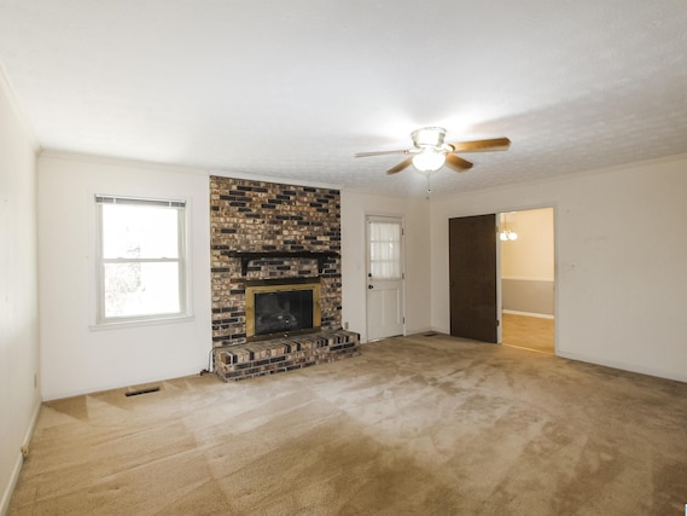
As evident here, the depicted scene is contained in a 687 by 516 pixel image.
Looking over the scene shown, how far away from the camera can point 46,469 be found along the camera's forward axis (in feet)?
7.70

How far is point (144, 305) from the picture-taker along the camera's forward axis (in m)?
4.07

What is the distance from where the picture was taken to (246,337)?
4.61m

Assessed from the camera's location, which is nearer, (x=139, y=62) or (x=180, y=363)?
(x=139, y=62)

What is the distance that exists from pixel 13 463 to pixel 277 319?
2.95 meters

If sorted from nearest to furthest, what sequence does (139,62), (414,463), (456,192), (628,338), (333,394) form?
(139,62) < (414,463) < (333,394) < (628,338) < (456,192)

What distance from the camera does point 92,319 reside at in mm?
3709

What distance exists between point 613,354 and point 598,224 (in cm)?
163

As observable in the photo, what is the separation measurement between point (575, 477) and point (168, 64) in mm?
3460

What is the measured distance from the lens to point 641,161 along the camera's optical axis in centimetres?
428

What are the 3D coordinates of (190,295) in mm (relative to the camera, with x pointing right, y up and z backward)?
(-1839, -447, -4275)

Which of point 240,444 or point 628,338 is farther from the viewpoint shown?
point 628,338

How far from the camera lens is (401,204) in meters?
6.38

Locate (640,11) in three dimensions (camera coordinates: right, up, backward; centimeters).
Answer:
(131, 109, -166)

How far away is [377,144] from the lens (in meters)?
3.50

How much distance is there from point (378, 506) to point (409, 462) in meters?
0.51

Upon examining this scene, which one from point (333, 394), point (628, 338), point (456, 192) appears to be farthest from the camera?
point (456, 192)

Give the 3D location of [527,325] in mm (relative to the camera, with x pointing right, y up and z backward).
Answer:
(3597, -1329, -7289)

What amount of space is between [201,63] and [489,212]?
4987mm

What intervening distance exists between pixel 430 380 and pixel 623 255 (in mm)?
2822

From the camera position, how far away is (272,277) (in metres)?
4.82

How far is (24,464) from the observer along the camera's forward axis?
7.83 ft
